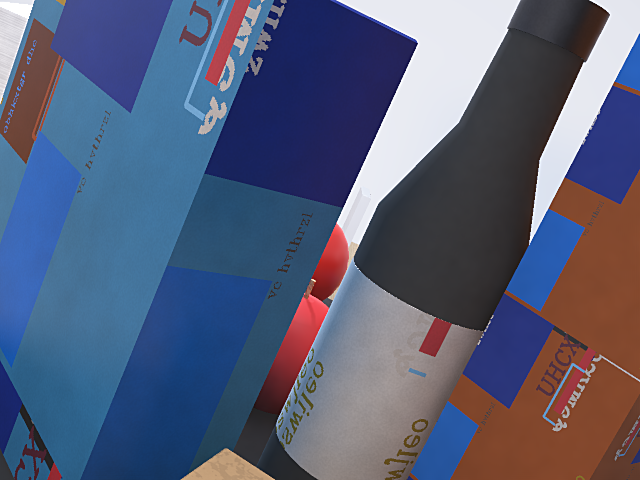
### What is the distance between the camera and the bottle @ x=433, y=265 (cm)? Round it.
27 cm

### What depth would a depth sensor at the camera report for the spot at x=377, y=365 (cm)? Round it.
28 cm

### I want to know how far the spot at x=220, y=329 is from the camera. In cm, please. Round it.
26 cm

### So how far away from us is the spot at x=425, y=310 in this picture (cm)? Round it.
27 cm

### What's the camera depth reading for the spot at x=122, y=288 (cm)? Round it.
25 cm

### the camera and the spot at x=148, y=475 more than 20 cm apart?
Yes

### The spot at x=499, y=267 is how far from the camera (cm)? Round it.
27 cm

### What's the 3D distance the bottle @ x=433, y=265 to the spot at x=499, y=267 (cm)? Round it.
2 cm

